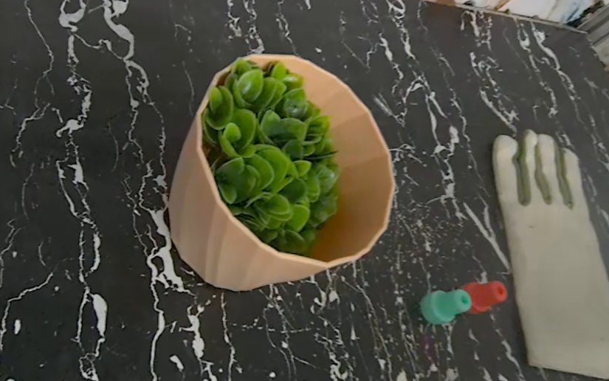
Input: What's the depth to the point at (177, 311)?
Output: Somewhere near 0.347 metres.
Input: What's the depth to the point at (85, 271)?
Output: Somewhere near 0.324 metres.
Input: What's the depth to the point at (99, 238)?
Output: Somewhere near 0.337 metres.
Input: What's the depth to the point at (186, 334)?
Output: Somewhere near 0.345 metres.
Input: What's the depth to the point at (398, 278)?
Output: Somewhere near 0.463 metres.
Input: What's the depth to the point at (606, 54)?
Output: Somewhere near 0.849 metres.
